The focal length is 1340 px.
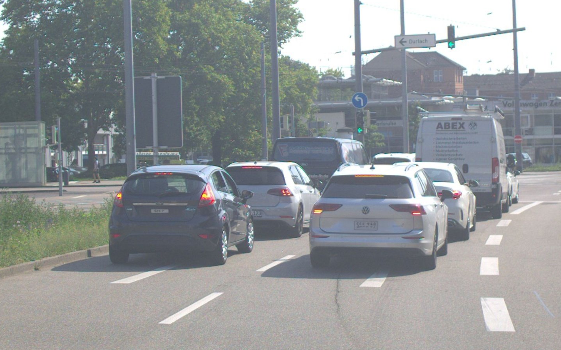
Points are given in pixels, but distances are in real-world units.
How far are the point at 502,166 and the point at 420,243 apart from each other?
14796 mm

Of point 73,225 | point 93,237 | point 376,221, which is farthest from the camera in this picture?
point 73,225

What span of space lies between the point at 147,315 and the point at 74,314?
0.70 m

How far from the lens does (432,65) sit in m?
49.0

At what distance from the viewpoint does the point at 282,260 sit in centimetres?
2016

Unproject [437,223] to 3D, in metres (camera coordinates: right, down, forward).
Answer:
(2.08, 0.63, 17.80)

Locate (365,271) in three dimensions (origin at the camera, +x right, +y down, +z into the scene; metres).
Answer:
(1.15, 1.31, 18.27)

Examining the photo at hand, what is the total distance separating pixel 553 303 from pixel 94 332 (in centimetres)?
530

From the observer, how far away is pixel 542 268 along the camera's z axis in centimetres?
1885

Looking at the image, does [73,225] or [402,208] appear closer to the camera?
[402,208]

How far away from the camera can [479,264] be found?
19632 mm

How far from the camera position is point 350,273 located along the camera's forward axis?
58.1 feet

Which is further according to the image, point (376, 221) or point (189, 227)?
point (189, 227)

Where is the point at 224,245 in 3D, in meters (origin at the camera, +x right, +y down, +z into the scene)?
(-0.79, 0.99, 18.94)

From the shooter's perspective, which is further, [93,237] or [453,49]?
[453,49]

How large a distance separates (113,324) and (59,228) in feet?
31.5

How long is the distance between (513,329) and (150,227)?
7.79 m

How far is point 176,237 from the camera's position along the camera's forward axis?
61.5 ft

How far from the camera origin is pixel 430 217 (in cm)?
1772

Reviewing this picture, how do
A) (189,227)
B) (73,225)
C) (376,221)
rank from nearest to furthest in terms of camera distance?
1. (376,221)
2. (189,227)
3. (73,225)

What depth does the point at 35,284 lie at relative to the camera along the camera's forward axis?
1613 centimetres

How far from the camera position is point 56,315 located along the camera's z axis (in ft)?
42.3

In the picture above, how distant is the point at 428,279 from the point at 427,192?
1445 mm
